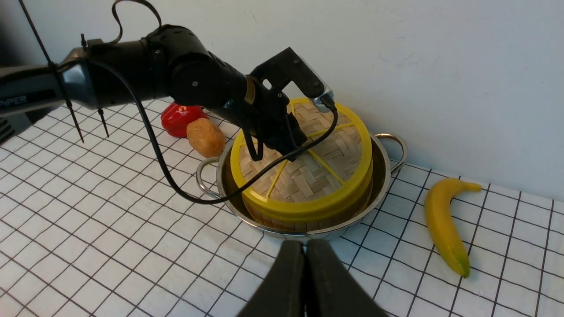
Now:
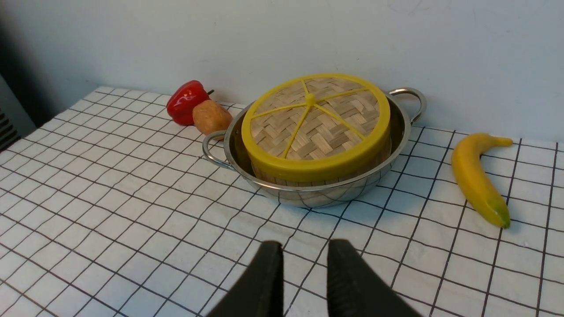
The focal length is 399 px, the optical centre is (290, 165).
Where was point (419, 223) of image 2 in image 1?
[390, 264]
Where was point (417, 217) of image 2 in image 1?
[389, 258]
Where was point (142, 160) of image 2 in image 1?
[137, 172]
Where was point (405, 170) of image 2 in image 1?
[382, 207]
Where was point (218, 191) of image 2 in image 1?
[209, 213]
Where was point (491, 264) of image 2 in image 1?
[448, 310]
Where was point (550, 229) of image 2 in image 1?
[503, 279]
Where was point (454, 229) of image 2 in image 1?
[421, 272]
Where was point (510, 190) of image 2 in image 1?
[473, 237]
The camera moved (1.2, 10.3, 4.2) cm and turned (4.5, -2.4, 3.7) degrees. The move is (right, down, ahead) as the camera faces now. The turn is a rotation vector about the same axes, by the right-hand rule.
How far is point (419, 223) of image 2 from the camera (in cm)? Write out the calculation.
Same point in image 1: (390, 264)
Lens distortion: small
Without the rotation = (390, 264) rotated by (-4.5, 2.4, -3.7) degrees = (418, 292)
Disparity in y = 292 - 223 = 69 px
Pixels from centre = 292 - 165 = 127 px
Depth = (focal length * move down - pixels from centre * move ahead) / disparity = (399 * 10.3 - 127 * 4.2) / 69 = (4109.7 - 533.4) / 69 = 3576.3 / 69 = 51.8 cm
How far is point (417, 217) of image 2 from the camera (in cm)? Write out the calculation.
Same point in image 1: (389, 258)
Lens distortion: small
Without the rotation = (389, 258) rotated by (-4.5, 2.4, -3.7) degrees = (416, 286)
Disparity in y = 286 - 217 = 69 px
Pixels from centre = 286 - 165 = 121 px
Depth = (focal length * move down - pixels from centre * move ahead) / disparity = (399 * 10.3 - 121 * 4.2) / 69 = (4109.7 - 508.2) / 69 = 3601.5 / 69 = 52.2 cm
